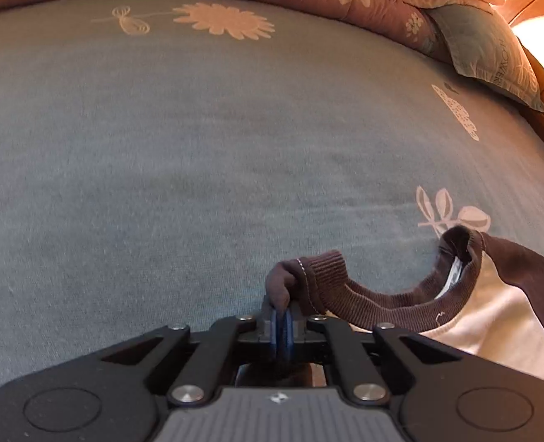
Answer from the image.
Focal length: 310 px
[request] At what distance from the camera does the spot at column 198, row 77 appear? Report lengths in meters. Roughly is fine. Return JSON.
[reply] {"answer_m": 0.27}
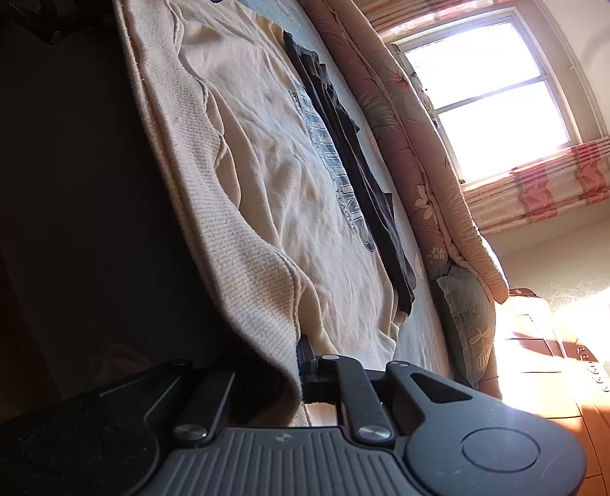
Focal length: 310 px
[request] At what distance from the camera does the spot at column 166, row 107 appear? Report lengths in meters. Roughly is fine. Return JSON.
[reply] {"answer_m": 0.09}
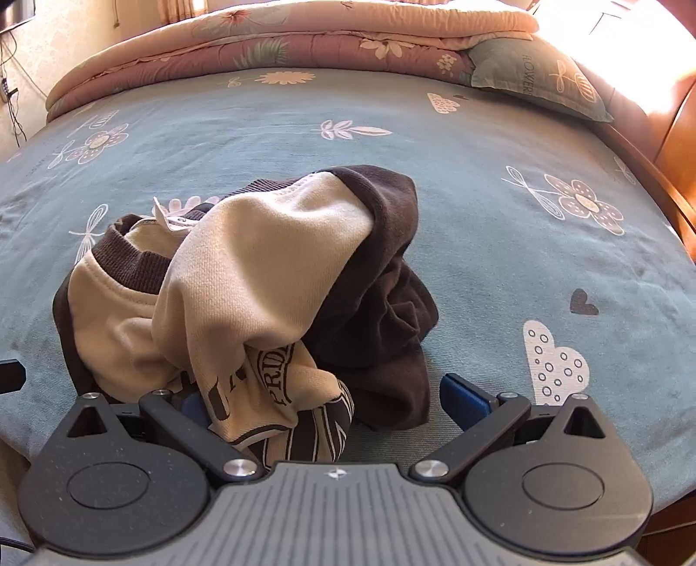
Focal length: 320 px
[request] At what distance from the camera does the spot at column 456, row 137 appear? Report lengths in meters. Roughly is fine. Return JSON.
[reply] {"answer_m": 0.47}
